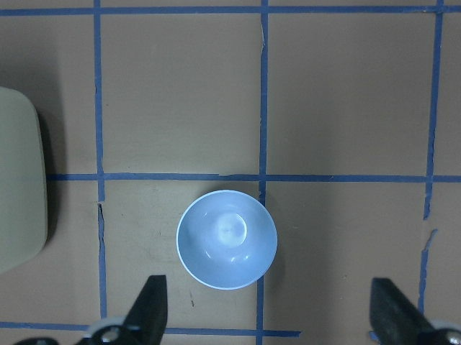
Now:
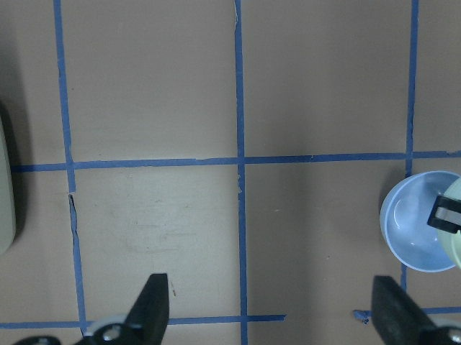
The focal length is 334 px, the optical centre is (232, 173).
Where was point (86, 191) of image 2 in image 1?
[114, 201]
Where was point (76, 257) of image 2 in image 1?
[101, 264]
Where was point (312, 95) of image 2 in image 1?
[333, 117]
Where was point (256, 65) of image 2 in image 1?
[280, 87]
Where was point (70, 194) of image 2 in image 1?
[99, 203]
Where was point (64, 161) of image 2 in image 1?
[95, 172]
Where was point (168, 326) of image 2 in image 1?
[185, 336]
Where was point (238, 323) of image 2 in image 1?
[254, 337]
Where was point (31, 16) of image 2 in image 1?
[73, 37]
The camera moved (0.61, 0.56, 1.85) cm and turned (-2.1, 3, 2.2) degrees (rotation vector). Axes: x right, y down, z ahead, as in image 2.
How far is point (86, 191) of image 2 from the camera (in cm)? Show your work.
Match in image 1: (114, 201)
Lens distortion: small
With the camera's turn undone = (114, 201) rotated by (2.1, -3, -2.2) degrees = (95, 194)
Shift in x = 95 - 86 = 9 px, too small to triangulate
Depth by eye ≈ 48.0 cm
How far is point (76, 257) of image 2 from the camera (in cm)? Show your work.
Match in image 1: (101, 264)
Lens distortion: small
With the camera's turn undone = (101, 264) rotated by (2.1, -3, -2.2) degrees = (85, 258)
Shift in x = 85 - 76 = 9 px, too small to triangulate
Depth by eye ≈ 49.2 cm
